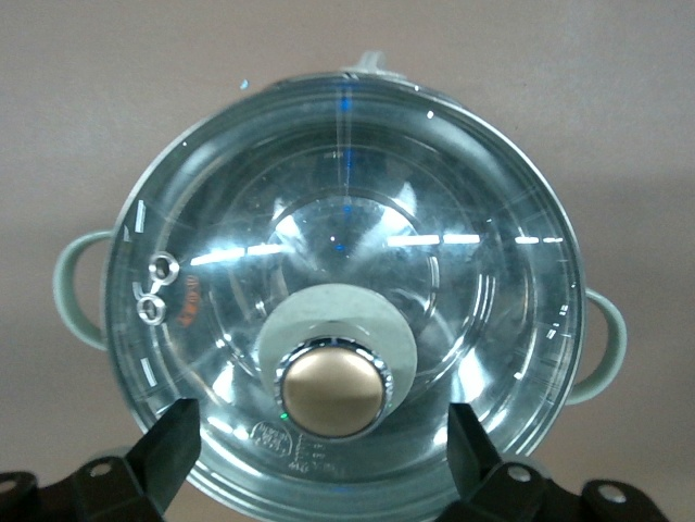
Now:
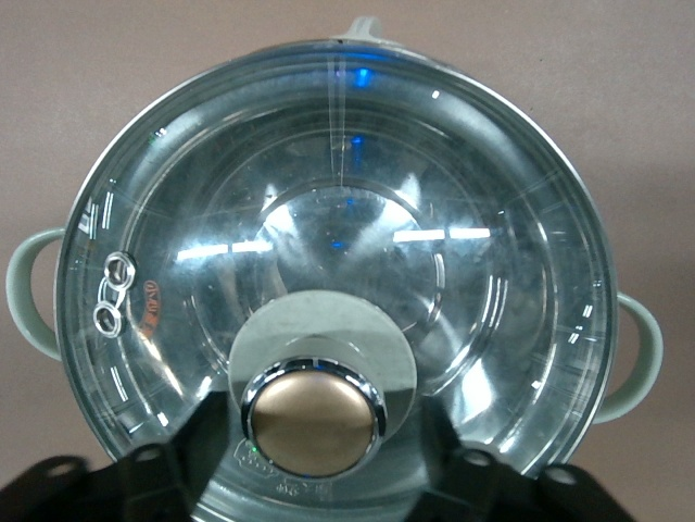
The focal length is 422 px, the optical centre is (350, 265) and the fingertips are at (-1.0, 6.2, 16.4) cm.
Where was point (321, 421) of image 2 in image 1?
[340, 390]
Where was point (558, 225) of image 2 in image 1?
[537, 232]
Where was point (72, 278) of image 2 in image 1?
[117, 275]
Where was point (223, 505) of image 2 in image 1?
[241, 479]
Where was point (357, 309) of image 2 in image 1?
[368, 299]
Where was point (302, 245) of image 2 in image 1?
[310, 248]
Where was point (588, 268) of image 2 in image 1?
[562, 271]
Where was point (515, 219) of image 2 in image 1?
[500, 226]
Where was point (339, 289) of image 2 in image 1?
[352, 283]
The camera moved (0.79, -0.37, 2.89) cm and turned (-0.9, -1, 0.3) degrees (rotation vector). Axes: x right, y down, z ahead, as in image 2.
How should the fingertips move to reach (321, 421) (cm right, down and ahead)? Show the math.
Same point in image 1: (340, 390)
Lens distortion: small
Without the rotation = (340, 390) rotated by (0.9, 1, -0.3) degrees = (348, 383)
Disparity in y = 383 - 421 = -38 px
Pixels from centre = 383 - 265 = 118 px
Depth = (focal length × move down - pixels from centre × move ahead) / disparity = (422 × (-0.37) - 118 × 2.89) / (-38) = (-156.14 - 341.02) / (-38) = -497.16 / (-38) = 13.1 cm
Right of the camera = (x - centre x) × depth / focal length = (321 - 350) × 13.1 / 422 = -0.9 cm
Down from the camera = (y - centre y) × depth / focal length = (421 - 265) × 13.1 / 422 = 4.8 cm
From the fingertips = (right, down, depth) - fingertips = (-0.9, 4.8, 13.1) - (-1.0, 6.2, 16.4) = (0.1, -1.4, -3.3) cm
If I closed now, would that point be between the fingertips? maybe
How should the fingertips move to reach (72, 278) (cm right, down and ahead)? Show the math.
Same point in image 1: (117, 275)
Lens distortion: small
Without the rotation = (117, 275) rotated by (0.9, 1, -0.3) degrees = (127, 269)
Disparity in x = 127 - 72 = 55 px
Pixels from centre = 127 - 350 = -223 px
Depth = (focal length × move right - pixels from centre × move ahead) / disparity = (422 × 0.79 - (-223) × 2.89) / 55 = (333.38 - (-644.47)) / 55 = 977.85 / 55 = 17.8 cm
Right of the camera ≈ -11.9 cm
Down from the camera ≈ 0.6 cm
From the fingertips = (right, down, depth) - fingertips = (-11.9, 0.6, 17.8) - (-1.0, 6.2, 16.4) = (-10.9, -5.6, 1.4) cm
If I closed now, would that point be between the fingertips? no
